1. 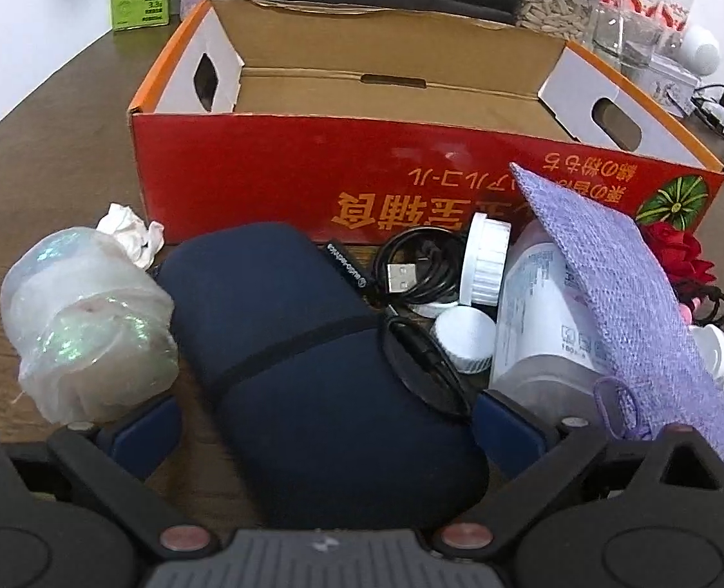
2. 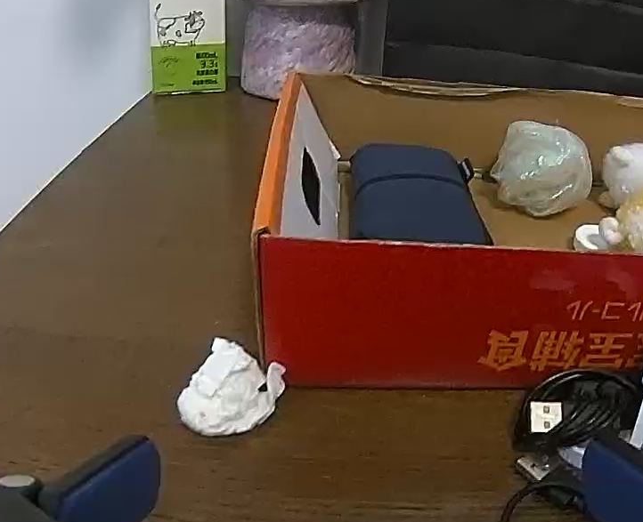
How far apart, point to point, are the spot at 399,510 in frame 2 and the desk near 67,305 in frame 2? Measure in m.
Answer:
0.199 m
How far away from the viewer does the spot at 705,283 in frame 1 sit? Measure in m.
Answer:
0.220 m
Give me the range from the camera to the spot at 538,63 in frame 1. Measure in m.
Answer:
0.393 m
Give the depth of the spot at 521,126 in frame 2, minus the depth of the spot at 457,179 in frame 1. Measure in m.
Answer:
0.185 m
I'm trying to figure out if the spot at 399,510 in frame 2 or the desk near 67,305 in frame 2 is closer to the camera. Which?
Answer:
the spot at 399,510 in frame 2
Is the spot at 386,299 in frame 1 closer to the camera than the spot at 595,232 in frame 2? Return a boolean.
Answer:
true
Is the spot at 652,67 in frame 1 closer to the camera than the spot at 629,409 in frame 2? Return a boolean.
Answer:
false
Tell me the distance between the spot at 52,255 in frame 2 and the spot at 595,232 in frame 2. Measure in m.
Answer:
0.318 m
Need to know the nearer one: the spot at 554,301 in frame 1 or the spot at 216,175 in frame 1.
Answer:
the spot at 554,301 in frame 1
